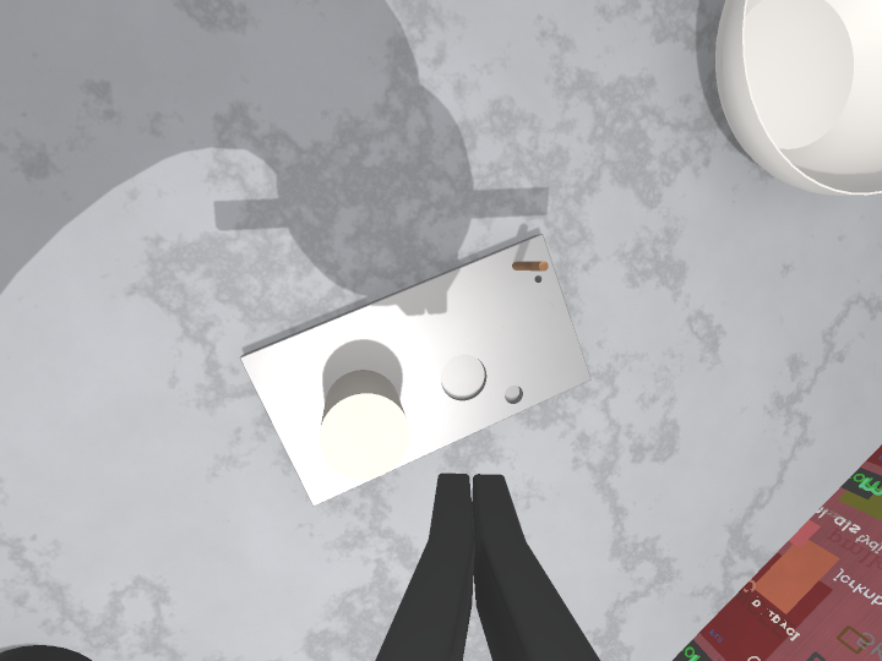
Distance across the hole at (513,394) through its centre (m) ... 0.013
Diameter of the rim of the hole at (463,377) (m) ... 0.030
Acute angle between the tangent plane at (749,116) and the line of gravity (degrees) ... 5
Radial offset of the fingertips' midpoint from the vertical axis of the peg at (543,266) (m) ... 0.100
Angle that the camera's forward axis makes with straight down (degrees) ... 13
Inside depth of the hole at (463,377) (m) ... 0.005
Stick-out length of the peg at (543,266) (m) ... 0.043
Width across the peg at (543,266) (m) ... 0.005
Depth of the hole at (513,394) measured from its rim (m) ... 0.007
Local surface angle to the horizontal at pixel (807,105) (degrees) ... 0
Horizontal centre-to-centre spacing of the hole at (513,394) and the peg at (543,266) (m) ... 0.084
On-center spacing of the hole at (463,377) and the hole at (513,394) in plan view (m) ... 0.036
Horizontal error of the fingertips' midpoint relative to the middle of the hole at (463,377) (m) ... 0.035
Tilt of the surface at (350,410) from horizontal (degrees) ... 0
